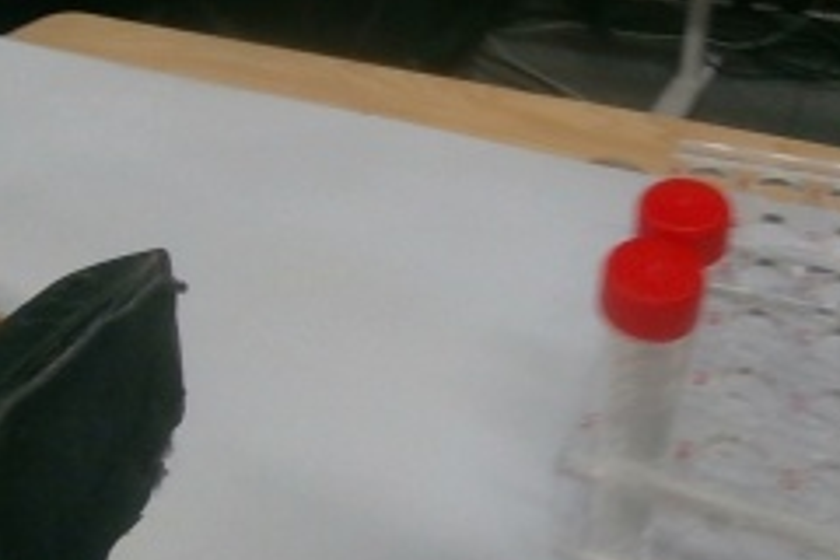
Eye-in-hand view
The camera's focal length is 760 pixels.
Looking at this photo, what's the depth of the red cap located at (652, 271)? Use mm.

I'd say 150 mm.

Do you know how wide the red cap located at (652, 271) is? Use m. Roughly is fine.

0.02 m

